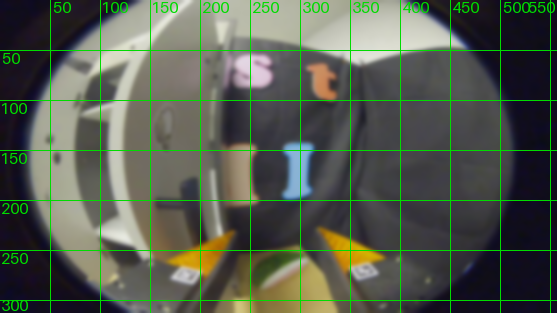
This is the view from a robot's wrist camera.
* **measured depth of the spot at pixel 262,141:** 72 cm
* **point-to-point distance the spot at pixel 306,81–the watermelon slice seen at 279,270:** 102 cm
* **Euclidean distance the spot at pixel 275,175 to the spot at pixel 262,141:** 20 cm
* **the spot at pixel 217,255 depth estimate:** 9 cm
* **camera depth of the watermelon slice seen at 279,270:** 50 cm
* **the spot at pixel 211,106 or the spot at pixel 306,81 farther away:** The spot at pixel 306,81
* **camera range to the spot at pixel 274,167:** 75 cm
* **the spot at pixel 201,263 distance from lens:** 8 cm
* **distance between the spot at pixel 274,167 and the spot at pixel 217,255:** 66 cm
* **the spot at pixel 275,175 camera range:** 76 cm
